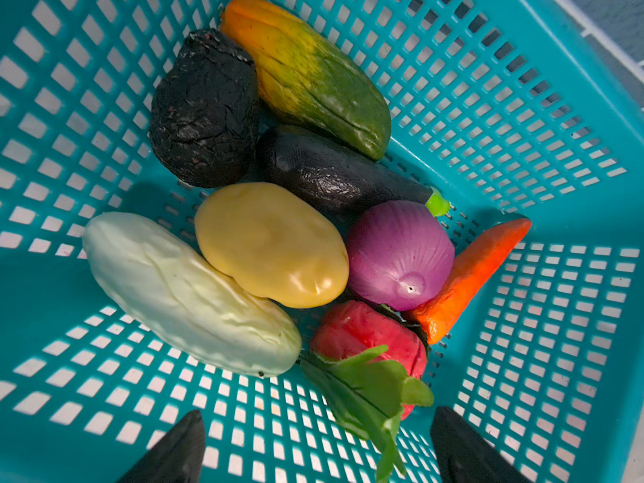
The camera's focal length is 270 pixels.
Because of the pale cucumber, which side of the frame is the risky lane, left or right?
Left.
Starting at the middle of the photo, does the path to the pale cucumber head away from or towards the right border?
Away from.
To hold on to the teal basket at (568, 293) for as long as possible while panning, which way should the camera go, left or right?
Right.
